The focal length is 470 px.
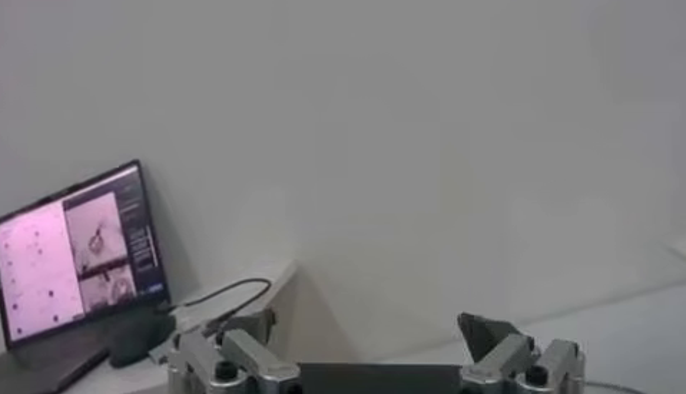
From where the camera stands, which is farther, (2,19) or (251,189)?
(2,19)

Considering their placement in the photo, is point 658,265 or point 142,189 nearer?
point 658,265

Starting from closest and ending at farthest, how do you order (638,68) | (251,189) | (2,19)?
1. (638,68)
2. (251,189)
3. (2,19)

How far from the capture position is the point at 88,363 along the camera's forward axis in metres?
0.59

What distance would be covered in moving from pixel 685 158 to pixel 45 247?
105.8 centimetres

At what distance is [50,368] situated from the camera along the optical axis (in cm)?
62.0

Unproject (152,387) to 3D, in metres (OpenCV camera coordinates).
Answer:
(-0.185, 0.185, 0.454)

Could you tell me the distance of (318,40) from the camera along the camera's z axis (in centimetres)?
72.9

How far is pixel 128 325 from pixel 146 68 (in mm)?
446

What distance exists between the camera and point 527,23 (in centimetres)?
65.0

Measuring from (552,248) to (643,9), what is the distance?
0.34 metres

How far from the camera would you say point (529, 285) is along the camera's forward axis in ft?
2.30

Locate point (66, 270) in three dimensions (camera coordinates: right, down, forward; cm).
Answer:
(-50.4, 13.4, 85.9)

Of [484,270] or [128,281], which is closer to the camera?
[484,270]

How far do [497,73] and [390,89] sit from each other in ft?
0.51

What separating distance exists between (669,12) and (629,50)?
63 mm

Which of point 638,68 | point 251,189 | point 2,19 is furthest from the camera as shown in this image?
point 2,19

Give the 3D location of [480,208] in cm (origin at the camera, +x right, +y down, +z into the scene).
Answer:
(20.5, 1.8, 70.3)

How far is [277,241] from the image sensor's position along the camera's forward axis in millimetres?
798

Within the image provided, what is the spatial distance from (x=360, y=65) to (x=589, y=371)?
0.51 metres

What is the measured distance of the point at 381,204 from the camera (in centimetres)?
74.1

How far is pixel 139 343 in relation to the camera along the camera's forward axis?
56.0 cm

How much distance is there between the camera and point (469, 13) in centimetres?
66.7
